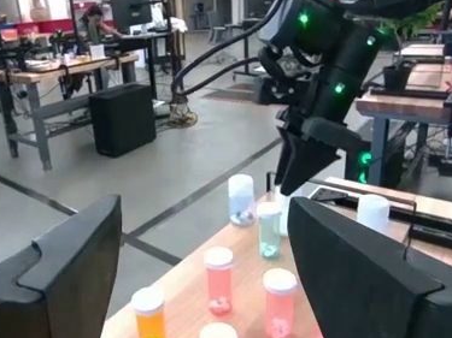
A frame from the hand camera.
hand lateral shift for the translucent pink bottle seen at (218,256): Right 2.8 cm.
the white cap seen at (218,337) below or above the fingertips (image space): Below.
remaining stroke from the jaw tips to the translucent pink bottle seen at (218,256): 21.0 cm.
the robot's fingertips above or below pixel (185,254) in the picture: Above.
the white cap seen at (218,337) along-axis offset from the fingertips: 11.6 cm.
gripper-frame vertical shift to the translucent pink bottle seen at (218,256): Down 16.4 cm.
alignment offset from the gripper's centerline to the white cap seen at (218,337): Right 1.9 cm; down 16.5 cm.
